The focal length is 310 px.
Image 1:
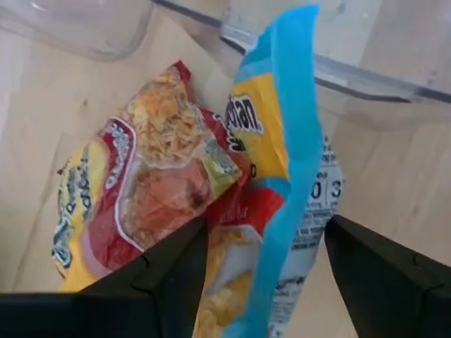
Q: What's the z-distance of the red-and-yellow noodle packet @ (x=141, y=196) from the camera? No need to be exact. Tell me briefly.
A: Looks like 12 cm.
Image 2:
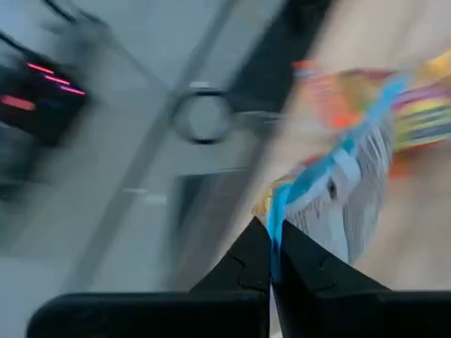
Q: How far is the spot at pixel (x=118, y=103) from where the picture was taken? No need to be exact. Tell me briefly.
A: That's 215 cm.
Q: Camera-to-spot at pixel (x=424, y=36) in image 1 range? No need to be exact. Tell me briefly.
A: About 19 cm from the camera.
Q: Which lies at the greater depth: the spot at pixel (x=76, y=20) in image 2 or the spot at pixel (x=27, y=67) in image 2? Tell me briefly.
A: I think the spot at pixel (x=76, y=20) in image 2.
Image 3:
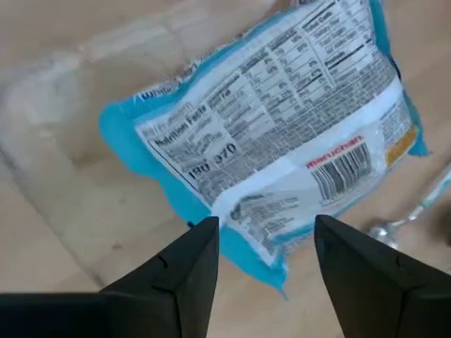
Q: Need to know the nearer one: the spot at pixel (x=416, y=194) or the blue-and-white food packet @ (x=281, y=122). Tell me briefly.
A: The closer one is the blue-and-white food packet @ (x=281, y=122).
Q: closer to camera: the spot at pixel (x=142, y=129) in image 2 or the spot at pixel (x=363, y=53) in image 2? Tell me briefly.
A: I'd say the spot at pixel (x=363, y=53) in image 2.
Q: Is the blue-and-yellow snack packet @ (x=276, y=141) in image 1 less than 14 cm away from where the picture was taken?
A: yes
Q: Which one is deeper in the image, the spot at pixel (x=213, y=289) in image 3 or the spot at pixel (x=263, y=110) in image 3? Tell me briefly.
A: The spot at pixel (x=263, y=110) in image 3.
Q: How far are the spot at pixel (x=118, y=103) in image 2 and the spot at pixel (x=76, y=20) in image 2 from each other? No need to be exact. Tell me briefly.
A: I'd say 101 cm.
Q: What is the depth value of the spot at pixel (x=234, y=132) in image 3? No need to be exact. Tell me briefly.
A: Its depth is about 13 cm.
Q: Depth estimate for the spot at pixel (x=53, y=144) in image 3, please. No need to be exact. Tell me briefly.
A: Its depth is about 14 cm.
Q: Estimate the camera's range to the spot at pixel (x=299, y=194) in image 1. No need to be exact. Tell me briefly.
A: 9 cm.
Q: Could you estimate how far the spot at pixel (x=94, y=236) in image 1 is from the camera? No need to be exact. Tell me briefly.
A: It's about 12 cm away.
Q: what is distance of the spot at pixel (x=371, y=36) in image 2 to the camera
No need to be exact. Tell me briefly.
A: Maybe 44 cm.
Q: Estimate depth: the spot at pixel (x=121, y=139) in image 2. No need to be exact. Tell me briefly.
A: It's roughly 199 cm from the lens.
